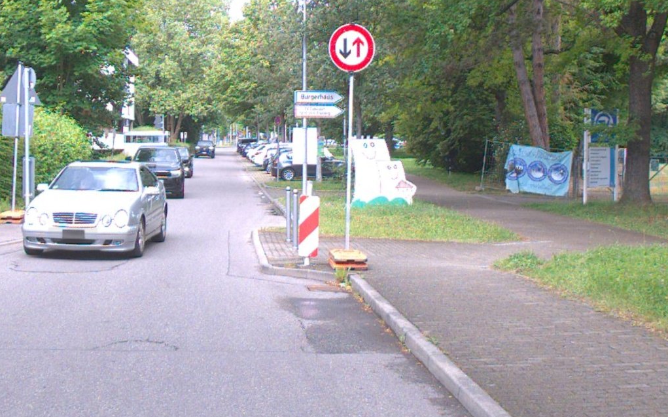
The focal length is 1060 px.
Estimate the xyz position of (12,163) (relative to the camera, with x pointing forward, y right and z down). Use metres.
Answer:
(23.33, -7.24, -0.97)

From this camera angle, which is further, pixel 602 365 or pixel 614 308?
pixel 614 308

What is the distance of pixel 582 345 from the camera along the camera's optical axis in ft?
26.3

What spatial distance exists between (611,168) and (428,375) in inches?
1081

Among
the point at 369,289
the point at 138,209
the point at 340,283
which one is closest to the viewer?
the point at 369,289

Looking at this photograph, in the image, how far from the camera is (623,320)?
9113 mm

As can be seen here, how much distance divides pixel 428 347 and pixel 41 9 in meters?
27.8

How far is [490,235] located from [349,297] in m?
10.3

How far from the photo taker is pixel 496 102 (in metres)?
51.6

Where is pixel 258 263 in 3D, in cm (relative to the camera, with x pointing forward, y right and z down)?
(1479, -107, 72)

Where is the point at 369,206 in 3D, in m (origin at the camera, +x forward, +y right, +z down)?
(25.57, 0.85, -0.05)

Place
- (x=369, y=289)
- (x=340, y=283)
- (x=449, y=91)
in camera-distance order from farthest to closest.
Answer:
(x=449, y=91) → (x=340, y=283) → (x=369, y=289)

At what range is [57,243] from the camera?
15.2m

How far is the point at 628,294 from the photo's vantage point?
994 centimetres

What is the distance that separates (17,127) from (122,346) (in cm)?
1264

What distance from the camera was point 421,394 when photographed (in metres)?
6.98

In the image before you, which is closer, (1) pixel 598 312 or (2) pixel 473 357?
(2) pixel 473 357

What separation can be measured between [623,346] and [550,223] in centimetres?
1880

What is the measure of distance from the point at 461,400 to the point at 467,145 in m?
51.6

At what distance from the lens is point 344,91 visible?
33083 millimetres

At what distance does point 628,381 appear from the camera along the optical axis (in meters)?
6.82

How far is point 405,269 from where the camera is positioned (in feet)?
43.5

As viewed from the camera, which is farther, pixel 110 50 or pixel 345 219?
pixel 110 50
